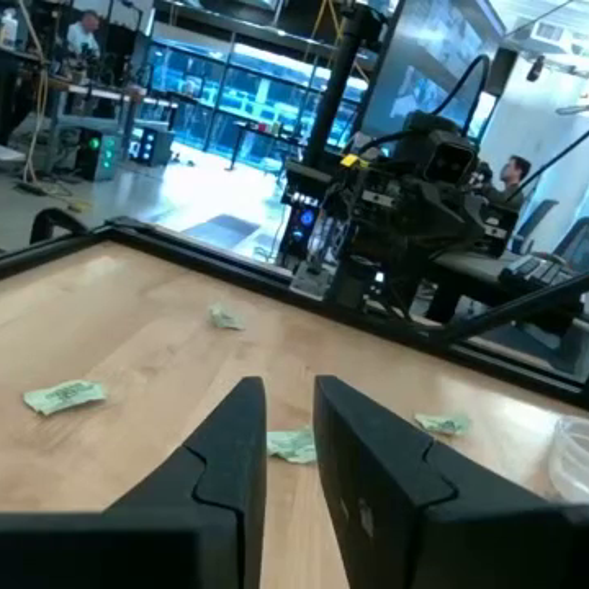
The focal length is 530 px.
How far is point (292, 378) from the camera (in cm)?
54.1
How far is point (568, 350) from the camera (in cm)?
113.2
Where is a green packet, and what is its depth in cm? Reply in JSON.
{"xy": [74, 393], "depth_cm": 40.7}
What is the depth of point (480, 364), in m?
0.73
